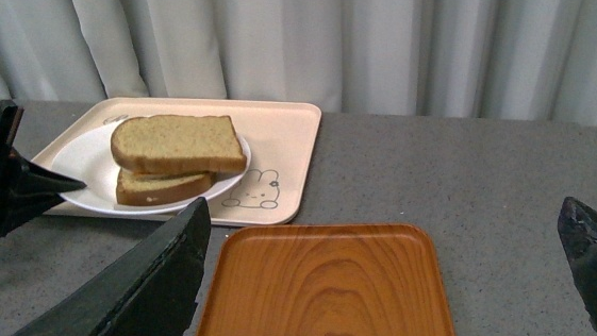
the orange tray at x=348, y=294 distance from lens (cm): 39.8
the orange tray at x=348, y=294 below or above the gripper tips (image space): below
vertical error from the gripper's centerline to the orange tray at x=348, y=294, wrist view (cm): down: 27.8
